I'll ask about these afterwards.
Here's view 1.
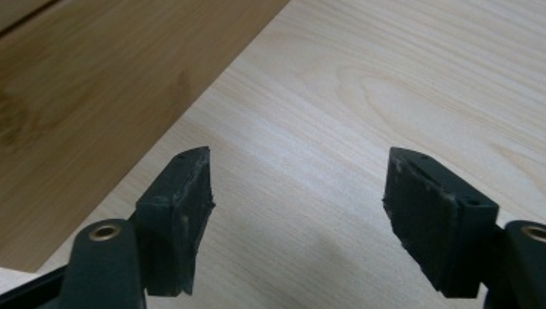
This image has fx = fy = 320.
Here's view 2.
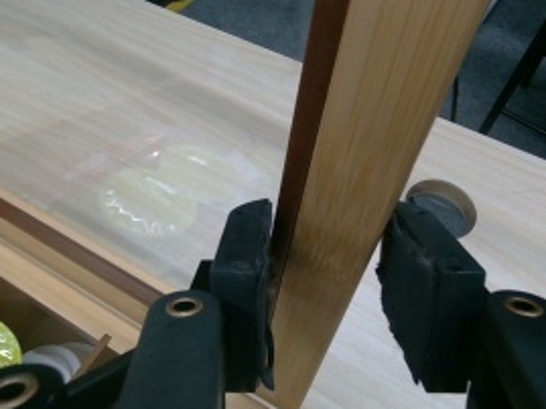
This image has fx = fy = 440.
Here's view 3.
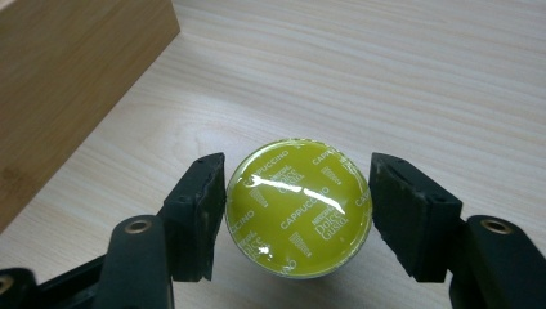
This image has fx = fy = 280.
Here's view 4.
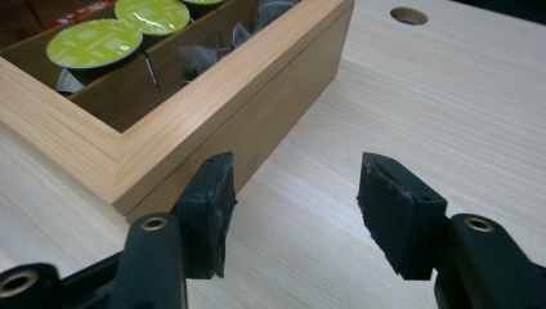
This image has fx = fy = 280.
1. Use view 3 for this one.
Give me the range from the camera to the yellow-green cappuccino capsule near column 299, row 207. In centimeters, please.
8.9 centimetres
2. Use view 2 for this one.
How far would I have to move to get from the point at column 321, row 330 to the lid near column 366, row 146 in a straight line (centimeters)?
5.1 centimetres
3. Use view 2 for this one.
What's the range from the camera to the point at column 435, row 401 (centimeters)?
23.5 centimetres
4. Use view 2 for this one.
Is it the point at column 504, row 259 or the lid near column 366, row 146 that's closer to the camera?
the lid near column 366, row 146
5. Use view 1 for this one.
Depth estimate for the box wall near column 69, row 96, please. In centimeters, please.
8.5 centimetres
